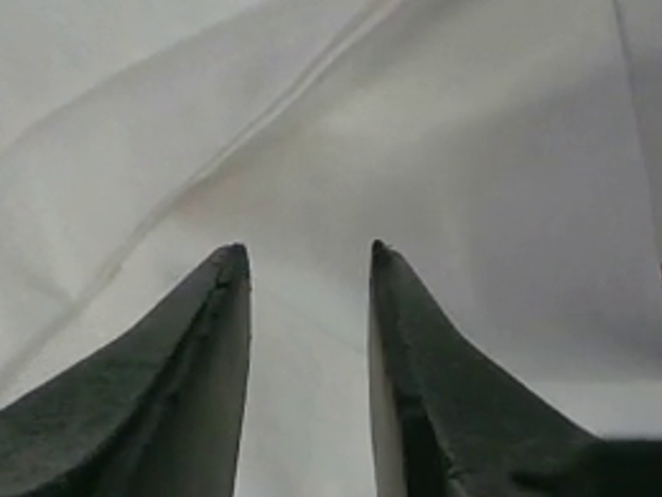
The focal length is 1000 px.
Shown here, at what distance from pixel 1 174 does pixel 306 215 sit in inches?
2.75

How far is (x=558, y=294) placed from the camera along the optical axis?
18.3cm

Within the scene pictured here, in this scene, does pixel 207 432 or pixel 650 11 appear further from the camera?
pixel 650 11

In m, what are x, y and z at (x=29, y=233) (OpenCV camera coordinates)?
(-0.065, -0.004, 0.219)

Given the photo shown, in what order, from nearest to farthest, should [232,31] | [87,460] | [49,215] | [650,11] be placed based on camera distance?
[87,460], [650,11], [232,31], [49,215]

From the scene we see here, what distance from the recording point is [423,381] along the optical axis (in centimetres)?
9.6

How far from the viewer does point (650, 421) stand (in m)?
0.19

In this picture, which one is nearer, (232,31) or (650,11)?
(650,11)

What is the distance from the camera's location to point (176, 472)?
98 mm

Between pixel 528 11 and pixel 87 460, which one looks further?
pixel 528 11

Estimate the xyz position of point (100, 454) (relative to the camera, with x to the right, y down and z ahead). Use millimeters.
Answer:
(-17, 15, 78)

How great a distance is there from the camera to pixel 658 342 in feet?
0.59

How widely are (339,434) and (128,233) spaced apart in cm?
6.0

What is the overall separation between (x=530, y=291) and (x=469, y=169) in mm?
25

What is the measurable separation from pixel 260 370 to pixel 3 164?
0.07 meters

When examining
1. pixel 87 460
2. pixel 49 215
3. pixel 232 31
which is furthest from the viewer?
pixel 49 215

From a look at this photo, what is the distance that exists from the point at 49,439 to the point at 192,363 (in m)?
0.02

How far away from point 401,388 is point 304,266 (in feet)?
0.34

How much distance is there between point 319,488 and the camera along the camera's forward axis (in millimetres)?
218

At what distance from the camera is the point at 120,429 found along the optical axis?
0.09 metres

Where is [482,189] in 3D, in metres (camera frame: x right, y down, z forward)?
(0.027, -0.011, 0.181)

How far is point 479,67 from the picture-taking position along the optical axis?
17.3cm

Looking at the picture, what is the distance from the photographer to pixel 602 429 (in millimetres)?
191
